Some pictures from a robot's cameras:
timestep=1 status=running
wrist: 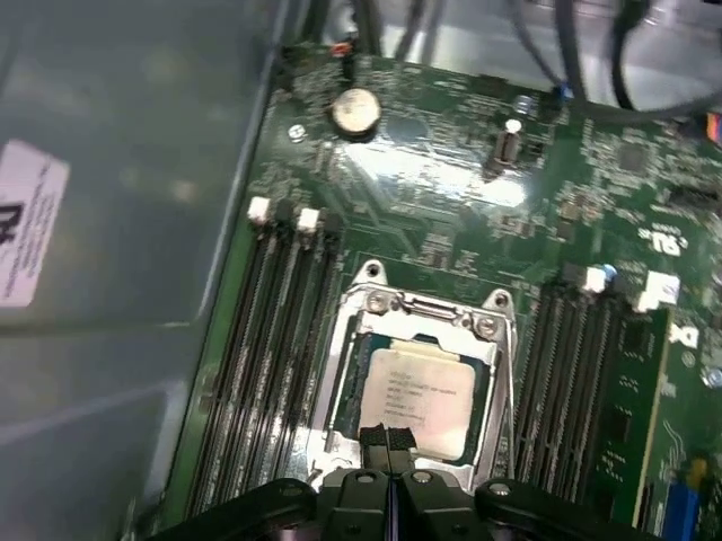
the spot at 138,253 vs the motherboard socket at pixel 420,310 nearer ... the spot at 138,253
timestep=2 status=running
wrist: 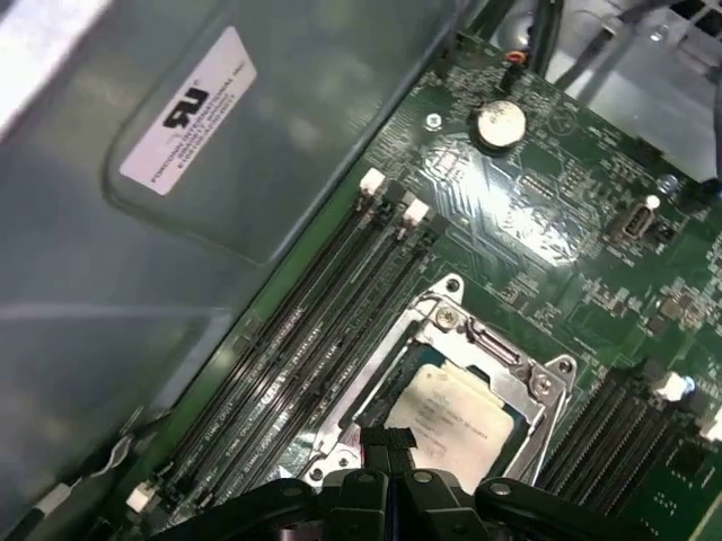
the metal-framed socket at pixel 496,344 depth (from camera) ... 17.8 cm
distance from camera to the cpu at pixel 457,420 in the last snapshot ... 17.3 cm
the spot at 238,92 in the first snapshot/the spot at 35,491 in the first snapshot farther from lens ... the spot at 238,92 in the first snapshot
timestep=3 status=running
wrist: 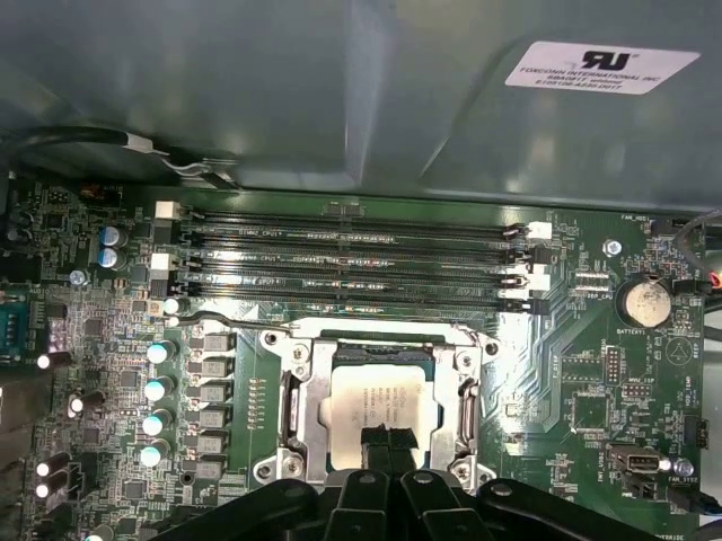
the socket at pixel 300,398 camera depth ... 18.4 cm
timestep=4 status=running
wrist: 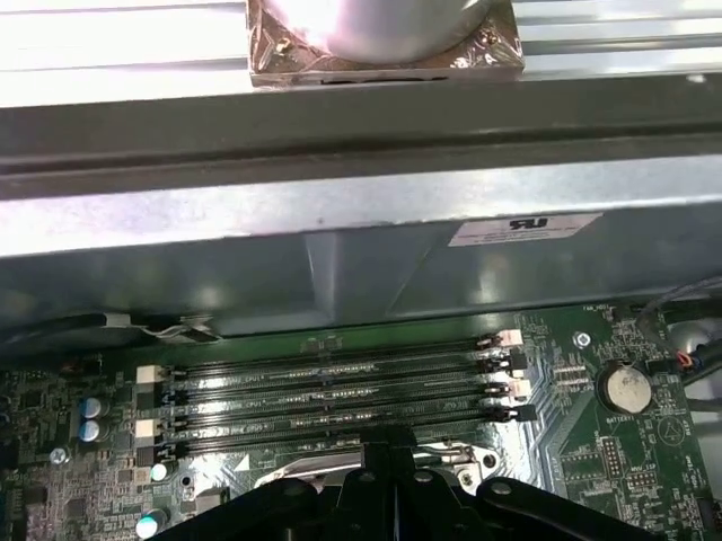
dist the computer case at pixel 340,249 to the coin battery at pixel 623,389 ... 16.4 cm
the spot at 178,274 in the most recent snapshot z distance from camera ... 12.0 cm
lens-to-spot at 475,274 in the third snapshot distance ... 19.3 cm
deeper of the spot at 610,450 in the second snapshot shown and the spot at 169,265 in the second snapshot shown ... the spot at 610,450 in the second snapshot shown
